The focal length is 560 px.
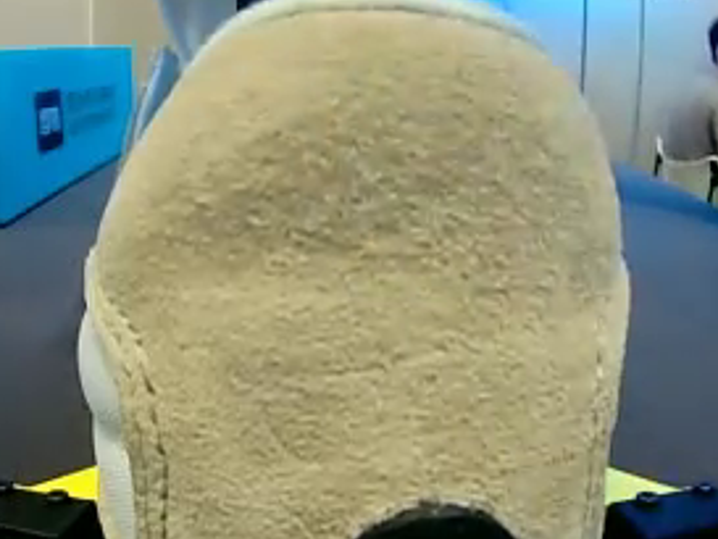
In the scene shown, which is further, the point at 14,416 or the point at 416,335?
the point at 14,416

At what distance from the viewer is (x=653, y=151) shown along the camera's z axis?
2.05 m

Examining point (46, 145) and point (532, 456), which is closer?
point (532, 456)

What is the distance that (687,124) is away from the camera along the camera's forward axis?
5.789 feet

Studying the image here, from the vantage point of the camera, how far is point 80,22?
234.6 centimetres

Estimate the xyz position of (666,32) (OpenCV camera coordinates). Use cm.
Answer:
(126.8, -95.9, 188.2)

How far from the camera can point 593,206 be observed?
0.06 meters

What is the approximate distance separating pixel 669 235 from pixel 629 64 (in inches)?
78.12

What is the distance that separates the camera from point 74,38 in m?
2.35

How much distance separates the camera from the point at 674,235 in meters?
0.38

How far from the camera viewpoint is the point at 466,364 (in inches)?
2.12

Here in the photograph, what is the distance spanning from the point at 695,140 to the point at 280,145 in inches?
83.65

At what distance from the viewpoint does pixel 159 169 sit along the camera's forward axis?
52 millimetres

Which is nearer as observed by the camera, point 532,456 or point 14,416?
point 532,456

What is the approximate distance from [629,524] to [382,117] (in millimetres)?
65

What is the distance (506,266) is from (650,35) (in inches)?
93.94

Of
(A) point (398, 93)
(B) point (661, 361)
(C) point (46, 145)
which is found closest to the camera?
(A) point (398, 93)

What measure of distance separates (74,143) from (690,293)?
0.55m

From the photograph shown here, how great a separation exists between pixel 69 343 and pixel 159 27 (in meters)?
2.54

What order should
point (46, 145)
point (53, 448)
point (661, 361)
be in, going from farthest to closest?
point (46, 145), point (661, 361), point (53, 448)

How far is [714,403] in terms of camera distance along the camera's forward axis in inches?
7.20

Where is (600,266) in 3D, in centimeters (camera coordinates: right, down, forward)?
(2.7, 0.0, 5.7)

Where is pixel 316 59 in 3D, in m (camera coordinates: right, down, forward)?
(-0.004, -0.019, 0.047)
